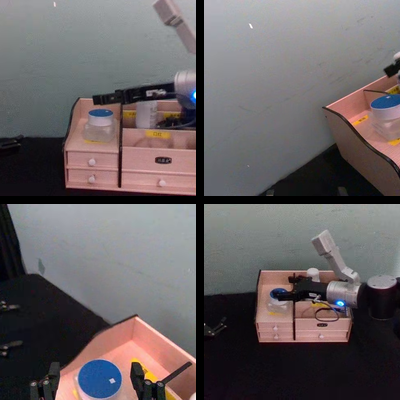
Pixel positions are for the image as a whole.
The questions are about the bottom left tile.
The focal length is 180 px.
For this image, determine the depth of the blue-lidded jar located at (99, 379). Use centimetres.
Roughly 20.5 cm.
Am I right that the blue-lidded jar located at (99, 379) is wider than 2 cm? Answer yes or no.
Yes.
